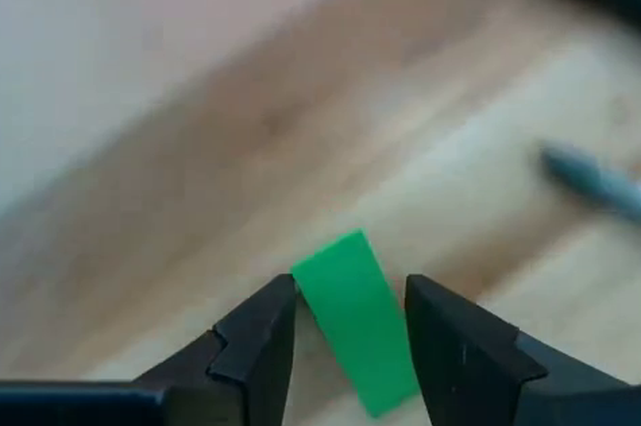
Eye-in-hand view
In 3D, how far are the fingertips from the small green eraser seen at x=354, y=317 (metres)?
0.005 m
